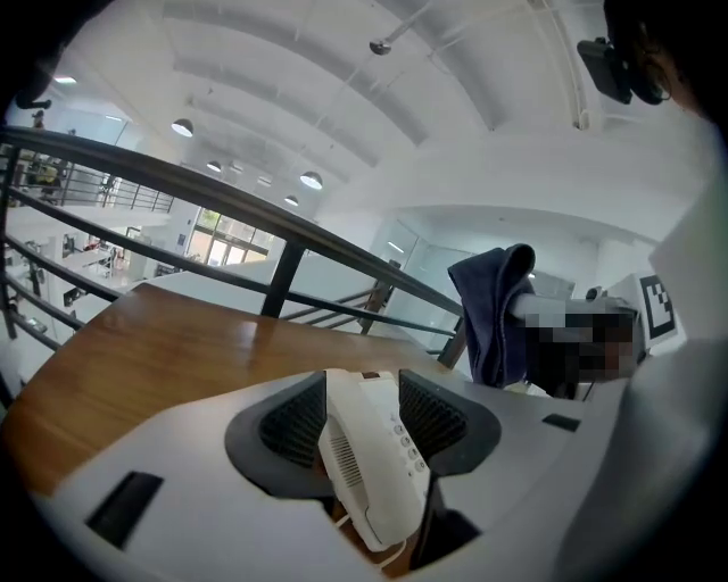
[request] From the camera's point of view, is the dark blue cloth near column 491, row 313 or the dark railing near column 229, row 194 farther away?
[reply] The dark railing is deeper.
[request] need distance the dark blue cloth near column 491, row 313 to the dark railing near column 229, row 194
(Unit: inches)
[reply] 22.3 inches
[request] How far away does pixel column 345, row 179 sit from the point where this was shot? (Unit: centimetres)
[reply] Approximately 511.7 centimetres.
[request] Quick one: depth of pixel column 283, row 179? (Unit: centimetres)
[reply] Roughly 531.1 centimetres from the viewpoint.
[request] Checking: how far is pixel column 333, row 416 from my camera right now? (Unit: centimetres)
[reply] Estimated at 15.4 centimetres.
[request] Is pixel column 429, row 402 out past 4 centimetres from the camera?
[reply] yes
